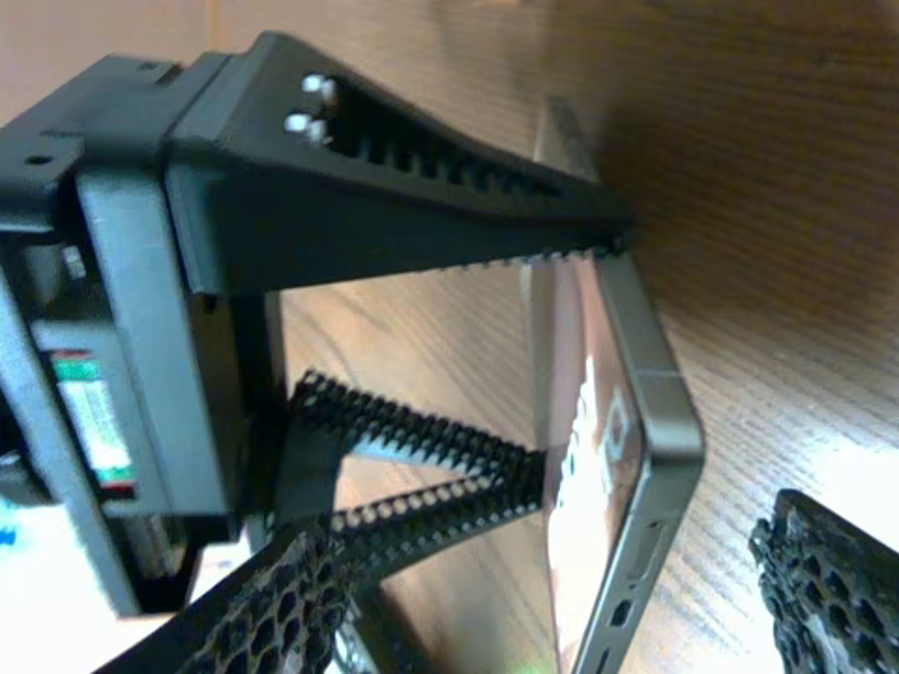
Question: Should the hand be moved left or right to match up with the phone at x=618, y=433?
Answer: Right

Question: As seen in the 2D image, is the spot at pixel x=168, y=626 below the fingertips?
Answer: Yes

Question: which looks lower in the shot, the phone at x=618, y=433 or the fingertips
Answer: The fingertips

